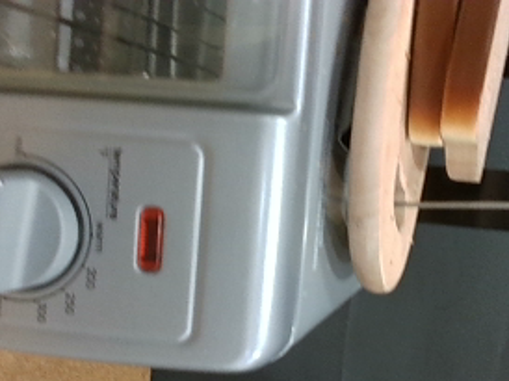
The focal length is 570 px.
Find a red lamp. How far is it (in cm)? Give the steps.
Location: (149, 238)
Edges: (148, 272), (152, 207)
Size in pixels = sqrt((152 - 148)^2 + (272 - 207)^2) = 65 px
Physical size: about 1.9 cm
Distance from the camera = focal length * physical size / size in pixels = 570 * 1.9 / 65 = 16.7 cm
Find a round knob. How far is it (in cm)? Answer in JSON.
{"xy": [32, 233], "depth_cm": 15.7}
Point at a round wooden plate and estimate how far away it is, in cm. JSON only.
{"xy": [379, 186], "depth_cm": 17.4}
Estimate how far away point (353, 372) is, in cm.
49.5
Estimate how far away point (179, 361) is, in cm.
16.5
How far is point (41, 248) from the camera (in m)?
0.159
